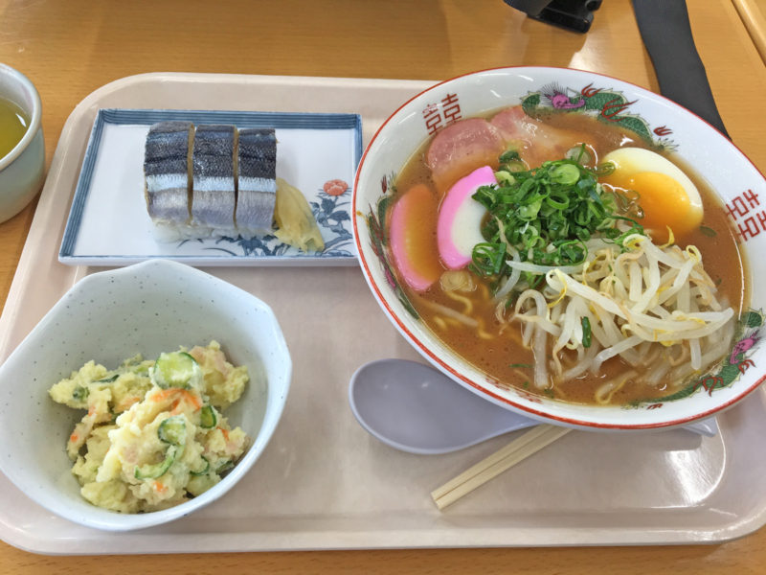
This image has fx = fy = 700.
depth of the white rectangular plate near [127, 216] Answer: 13.9 inches
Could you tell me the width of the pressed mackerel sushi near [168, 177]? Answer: 0.9 inches
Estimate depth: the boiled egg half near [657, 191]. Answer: 13.3 inches
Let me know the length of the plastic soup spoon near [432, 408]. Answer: 6.2 inches
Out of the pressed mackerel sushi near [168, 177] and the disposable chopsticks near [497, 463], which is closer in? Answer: The disposable chopsticks
